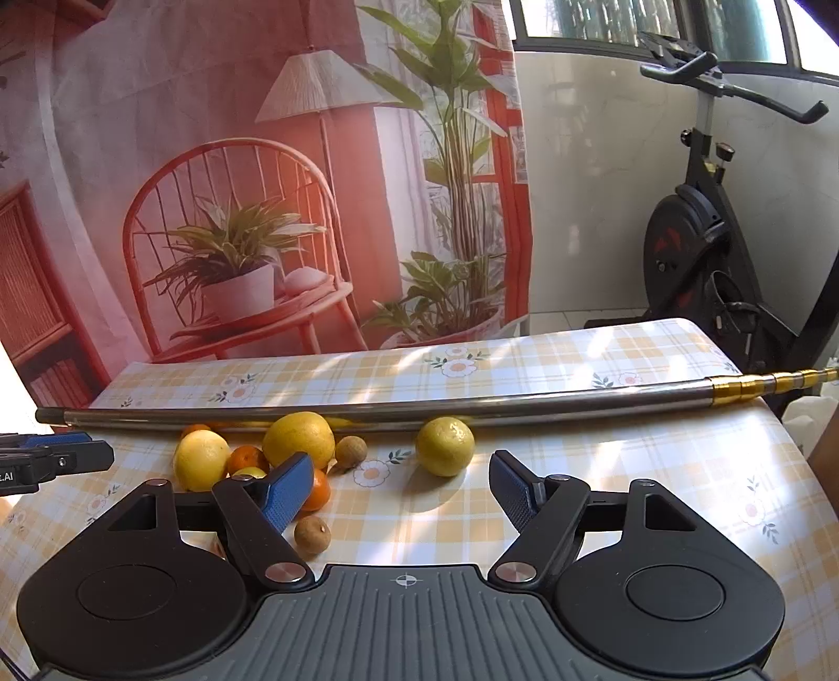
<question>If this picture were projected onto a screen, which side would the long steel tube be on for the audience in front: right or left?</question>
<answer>right</answer>
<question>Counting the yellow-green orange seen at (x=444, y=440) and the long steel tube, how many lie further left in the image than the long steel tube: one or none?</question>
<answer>one</answer>
